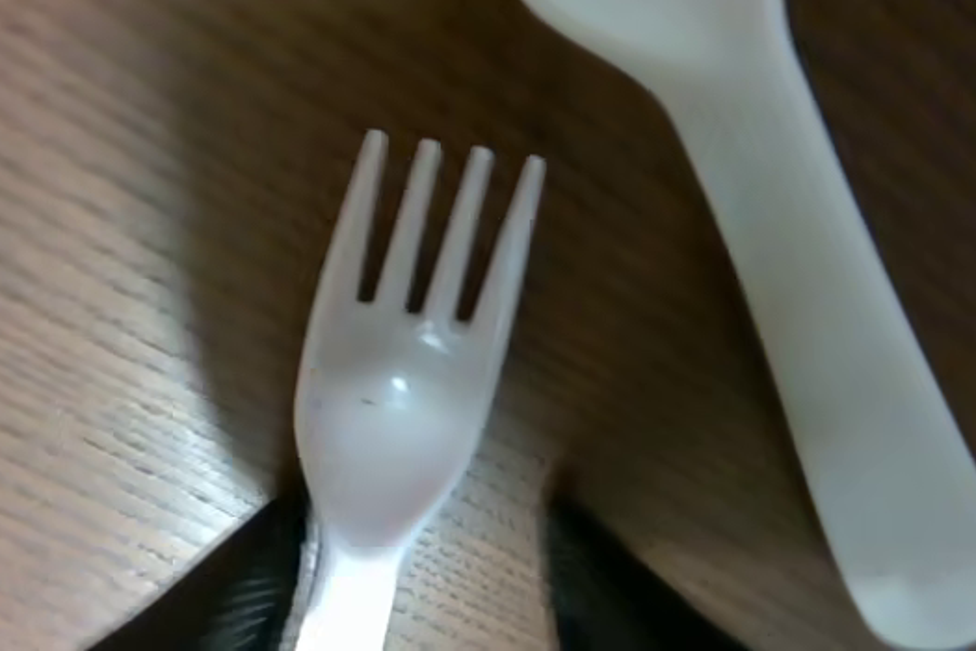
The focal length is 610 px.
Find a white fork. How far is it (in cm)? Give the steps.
Location: (396, 400)
Edges: (297, 377), (485, 421)
Size in the image = √((485 − 297)² + (421 − 377)²) = 193 px
True size ≈ 2.6 cm
Distance from the camera = focal length × true size / size in the image = 610 × 2.6 / 193 = 8.2 cm
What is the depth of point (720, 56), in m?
0.065
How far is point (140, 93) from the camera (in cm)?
6.8
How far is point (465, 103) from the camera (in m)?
0.067
